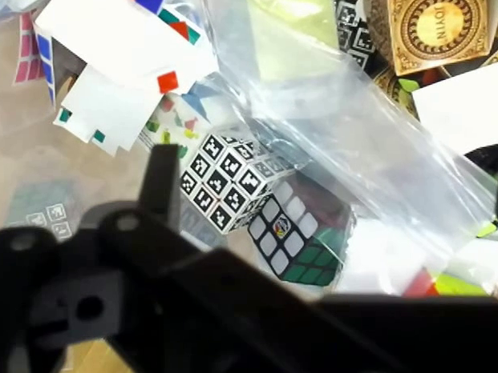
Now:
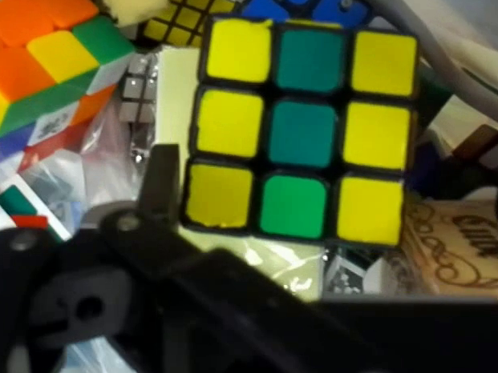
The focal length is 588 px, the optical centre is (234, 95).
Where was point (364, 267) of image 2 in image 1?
[353, 3]
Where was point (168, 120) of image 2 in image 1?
out of view
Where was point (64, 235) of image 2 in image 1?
[197, 28]
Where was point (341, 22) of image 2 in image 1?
out of view
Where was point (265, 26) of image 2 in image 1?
out of view
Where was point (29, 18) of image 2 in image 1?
out of view
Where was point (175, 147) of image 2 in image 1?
out of view
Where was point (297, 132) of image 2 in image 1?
out of view
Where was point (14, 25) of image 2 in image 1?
out of view
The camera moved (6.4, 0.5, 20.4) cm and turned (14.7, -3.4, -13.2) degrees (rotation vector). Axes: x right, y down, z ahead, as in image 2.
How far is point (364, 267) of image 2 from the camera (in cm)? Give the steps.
Match in image 1: (353, 3)
Lens distortion: small
With the camera's turn undone = (353, 3) rotated by (-14.7, 3.4, 13.2) degrees = (390, 187)
Disparity in y = 187 − 267 = -80 px
Pixels from centre = 187 − 95 = 92 px
Depth = (focal length × move down − pixels from centre × move ahead) / disparity = (588 × 0.5 − 92 × 20.4) / (-80) = (294 − 1876.8) / (-80) = -1582.8 / (-80) = 19.8 cm
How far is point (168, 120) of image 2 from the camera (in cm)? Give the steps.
Match in image 1: out of view, so can't triangulate
Depth by eye ≈ 19.9 cm
